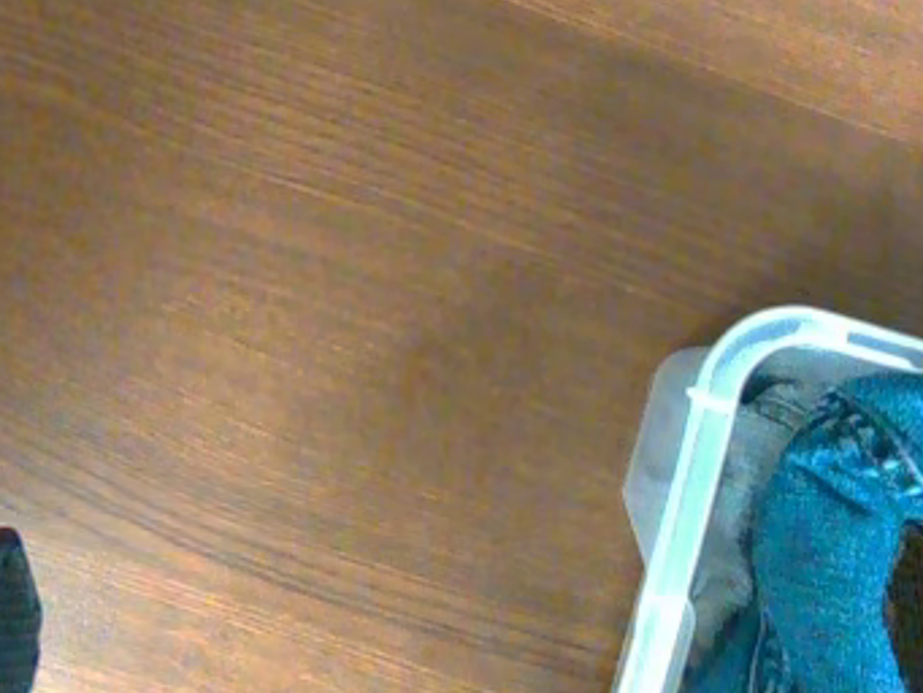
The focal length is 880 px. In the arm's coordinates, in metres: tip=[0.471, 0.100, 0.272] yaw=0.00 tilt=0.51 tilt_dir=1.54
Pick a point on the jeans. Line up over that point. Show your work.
Jeans: at (918, 448)
Spot straight below the gripper: (454, 374)
Gap right in the picture ≈ 0.129 m
Gap up in the picture ≈ -0.009 m
Picture right, in the arm's axes = (cos(yaw), sin(yaw)) = (cos(0.00), sin(0.00)) = (1.000, 0.000)
Picture up, in the arm's axes = (-sin(yaw), cos(yaw)) = (0.000, 1.000)
Move = gap right * picture right + gap up * picture up = 0.129 * (1.000, 0.000) + (-0.009) * (0.000, 1.000) = (0.129, -0.009) m
Target = tip + move = (0.471, 0.100) + (0.129, -0.009) = (0.600, 0.091) m
Distance to move = sqrt(0.129^2 + (-0.009)^2) = 0.129 m
Lined up already (within 0.02 m)? 0.129 >= 0.02, so no
